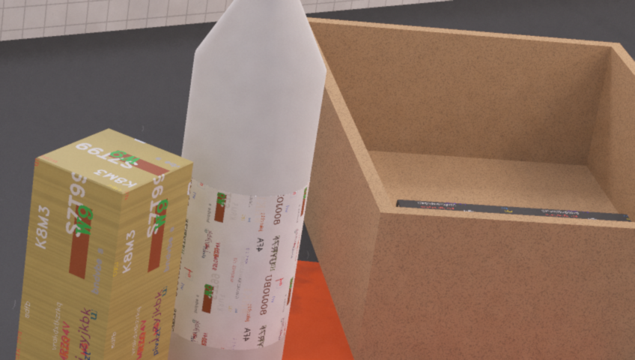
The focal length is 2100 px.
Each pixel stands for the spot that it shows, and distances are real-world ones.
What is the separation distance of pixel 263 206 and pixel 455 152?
0.541 meters

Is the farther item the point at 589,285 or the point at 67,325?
the point at 589,285

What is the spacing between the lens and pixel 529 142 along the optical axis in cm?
190.8

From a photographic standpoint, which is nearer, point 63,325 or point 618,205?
point 63,325

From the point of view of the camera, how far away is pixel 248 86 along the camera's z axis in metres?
1.350

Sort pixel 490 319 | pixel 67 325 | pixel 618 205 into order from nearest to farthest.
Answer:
pixel 67 325 < pixel 490 319 < pixel 618 205

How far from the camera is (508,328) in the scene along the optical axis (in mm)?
1529

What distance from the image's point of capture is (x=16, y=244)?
161.7 centimetres

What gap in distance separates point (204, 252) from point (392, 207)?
0.155m

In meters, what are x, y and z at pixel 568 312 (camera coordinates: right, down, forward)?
(0.183, 0.096, 1.532)

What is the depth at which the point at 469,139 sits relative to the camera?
6.223 feet

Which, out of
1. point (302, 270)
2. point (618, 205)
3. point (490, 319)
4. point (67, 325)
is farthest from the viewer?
point (618, 205)

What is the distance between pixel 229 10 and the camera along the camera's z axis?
1.369 meters

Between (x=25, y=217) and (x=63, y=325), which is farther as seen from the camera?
(x=25, y=217)

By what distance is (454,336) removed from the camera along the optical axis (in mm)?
1525

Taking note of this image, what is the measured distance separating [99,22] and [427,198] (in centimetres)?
44.2

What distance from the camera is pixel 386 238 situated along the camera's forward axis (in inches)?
58.36

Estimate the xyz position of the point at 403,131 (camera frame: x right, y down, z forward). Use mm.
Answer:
(77, -43, 1883)

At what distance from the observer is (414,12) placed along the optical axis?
2.273 metres

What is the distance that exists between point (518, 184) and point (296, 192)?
0.503 m

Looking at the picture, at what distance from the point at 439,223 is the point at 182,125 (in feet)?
1.501

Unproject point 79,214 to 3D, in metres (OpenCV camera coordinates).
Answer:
(-0.148, 0.022, 1.304)

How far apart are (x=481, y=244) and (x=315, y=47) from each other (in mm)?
213
